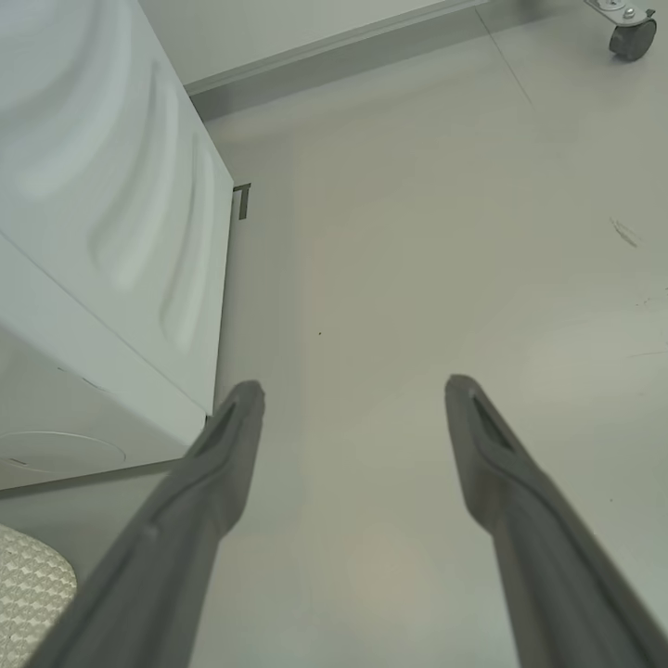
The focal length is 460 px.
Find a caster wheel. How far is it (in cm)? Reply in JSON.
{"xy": [630, 43], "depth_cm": 63.4}
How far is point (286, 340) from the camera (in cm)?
52.7
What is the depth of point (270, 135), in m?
0.786
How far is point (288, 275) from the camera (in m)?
0.588
